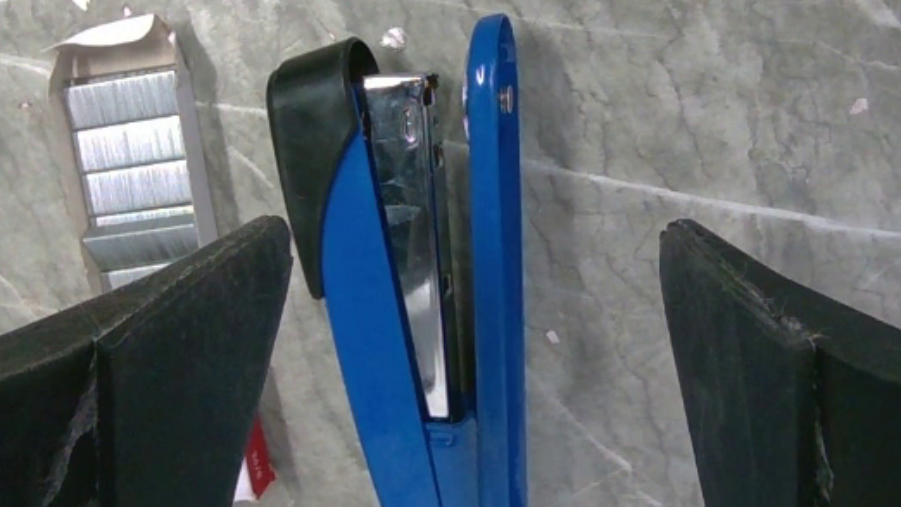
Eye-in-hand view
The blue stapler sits 5.7 cm from the gripper's fingertips.
